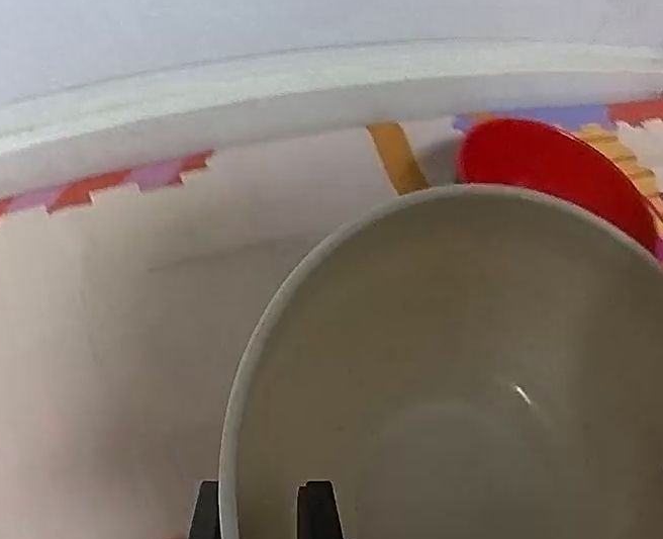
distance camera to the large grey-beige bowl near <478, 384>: 152 mm
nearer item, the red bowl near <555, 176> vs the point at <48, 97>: the point at <48, 97>
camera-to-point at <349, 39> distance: 363 mm
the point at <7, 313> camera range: 269 mm
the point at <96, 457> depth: 239 mm
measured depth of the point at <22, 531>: 212 mm
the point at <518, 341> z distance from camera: 155 mm
